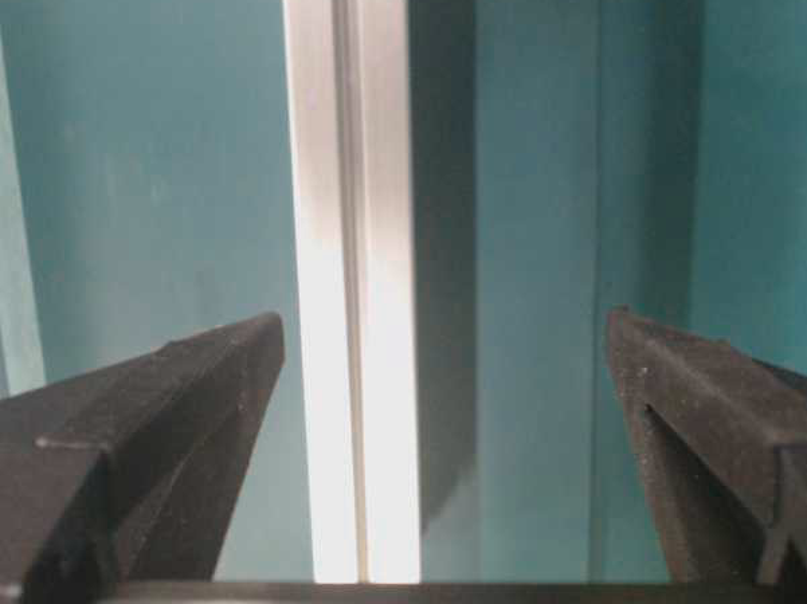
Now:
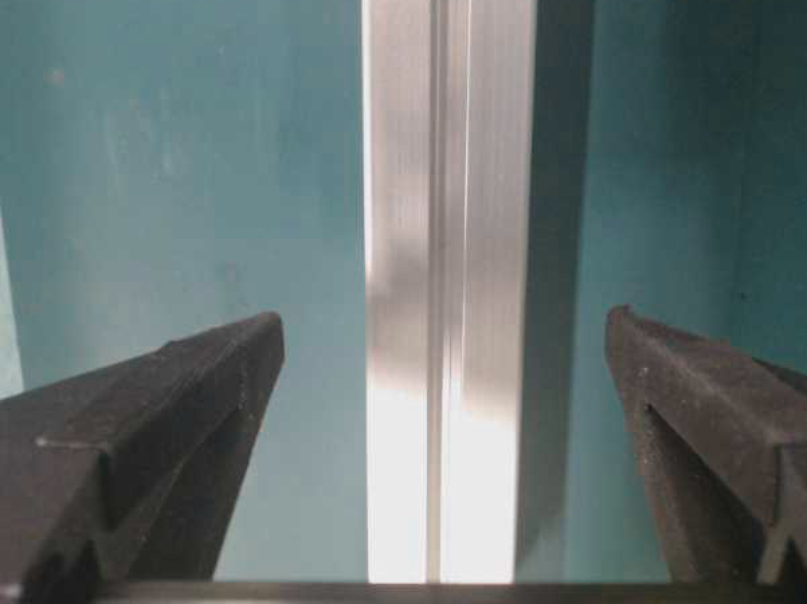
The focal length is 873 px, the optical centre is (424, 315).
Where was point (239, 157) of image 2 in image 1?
[210, 191]
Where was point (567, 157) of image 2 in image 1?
[466, 191]
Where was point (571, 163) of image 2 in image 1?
[469, 195]
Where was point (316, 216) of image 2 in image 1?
[270, 237]
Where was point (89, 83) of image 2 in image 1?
[94, 135]
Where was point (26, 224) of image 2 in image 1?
[43, 243]
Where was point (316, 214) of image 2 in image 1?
[270, 235]
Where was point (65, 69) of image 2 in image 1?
[75, 124]
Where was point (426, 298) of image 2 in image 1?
[342, 299]
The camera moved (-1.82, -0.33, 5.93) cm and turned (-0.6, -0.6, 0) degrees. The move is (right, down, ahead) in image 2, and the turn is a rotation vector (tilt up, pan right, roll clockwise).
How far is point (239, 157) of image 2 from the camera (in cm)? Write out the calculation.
Match in image 1: (210, 191)
Lens distortion: small
Without the rotation = (210, 191) rotated by (0.6, 0.6, 0) degrees = (219, 182)
Disparity in y = 182 − 157 = 25 px
Pixels from centre = 182 − 315 = -133 px
Depth = (focal length × move down − pixels from centre × move ahead) / disparity = (873 × (-0.33) − (-133) × 5.93) / 25 = (-288.09 − (-788.69)) / 25 = 500.6 / 25 = 20.0 cm
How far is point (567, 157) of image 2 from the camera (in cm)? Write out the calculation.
Match in image 1: (466, 191)
Lens distortion: small
Without the rotation = (466, 191) rotated by (0.6, 0.6, 0) degrees = (475, 182)
Disparity in x = 475 − 567 = -92 px
Pixels from centre = 475 − 424 = 51 px
Depth = (focal length × move right − pixels from centre × move ahead) / disparity = (873 × (-1.82) − 51 × 5.93) / (-92) = (-1588.86 − 302.43) / (-92) = -1891.29 / (-92) = 20.6 cm
